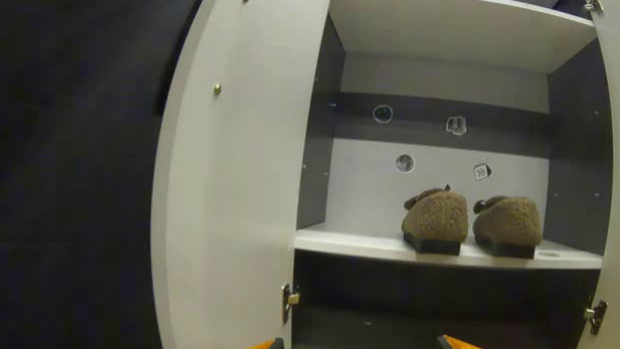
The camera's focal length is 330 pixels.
**Say the depth of the spot at (273, 347). Report lengths in metres.**
About 0.134 m.

**camera to the spot at (404, 255) distance pls
Report lengths in metres.**
About 0.399 m from the camera.

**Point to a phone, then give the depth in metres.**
I don't see a phone.

**Work out how far the white shoe cabinet at pixel (461, 27) is from the camera's viewpoint. Report lengths in metres.**
Approximately 0.536 m.

